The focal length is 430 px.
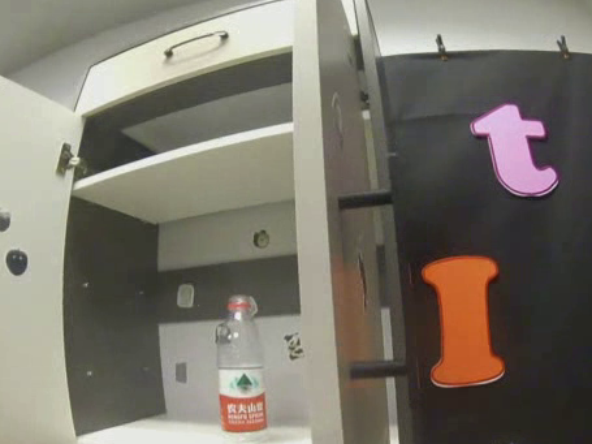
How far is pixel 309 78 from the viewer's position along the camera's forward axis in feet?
0.73

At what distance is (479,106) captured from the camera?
924 millimetres

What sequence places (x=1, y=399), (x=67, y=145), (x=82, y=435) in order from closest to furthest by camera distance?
1. (x=1, y=399)
2. (x=82, y=435)
3. (x=67, y=145)

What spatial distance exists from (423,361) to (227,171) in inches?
22.34

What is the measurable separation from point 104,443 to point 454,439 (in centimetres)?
68.5

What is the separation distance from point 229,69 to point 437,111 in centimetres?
56.2

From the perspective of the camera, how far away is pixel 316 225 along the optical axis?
193 mm

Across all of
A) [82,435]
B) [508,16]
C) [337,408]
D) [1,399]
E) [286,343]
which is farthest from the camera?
[508,16]

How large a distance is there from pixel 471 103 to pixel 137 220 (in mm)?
823

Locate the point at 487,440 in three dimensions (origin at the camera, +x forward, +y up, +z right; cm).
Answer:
(68.4, -50.6, 39.9)

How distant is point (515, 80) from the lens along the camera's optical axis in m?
0.93

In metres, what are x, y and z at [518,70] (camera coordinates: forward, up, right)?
(0.934, 0.493, 0.562)

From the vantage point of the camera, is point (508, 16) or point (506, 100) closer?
point (506, 100)

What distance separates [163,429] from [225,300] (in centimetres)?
30.4

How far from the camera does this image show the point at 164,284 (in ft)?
2.77

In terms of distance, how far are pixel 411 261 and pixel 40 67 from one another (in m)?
2.45

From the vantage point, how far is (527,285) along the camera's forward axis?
2.491 feet

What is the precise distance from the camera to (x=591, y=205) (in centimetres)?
76.4

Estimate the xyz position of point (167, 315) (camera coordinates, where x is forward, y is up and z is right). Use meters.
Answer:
(0.822, -0.211, -0.275)

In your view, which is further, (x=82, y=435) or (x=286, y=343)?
(x=286, y=343)

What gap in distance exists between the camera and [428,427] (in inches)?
28.66

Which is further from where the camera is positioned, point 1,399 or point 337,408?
point 1,399

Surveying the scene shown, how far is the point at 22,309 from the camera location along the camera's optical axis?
0.49 m
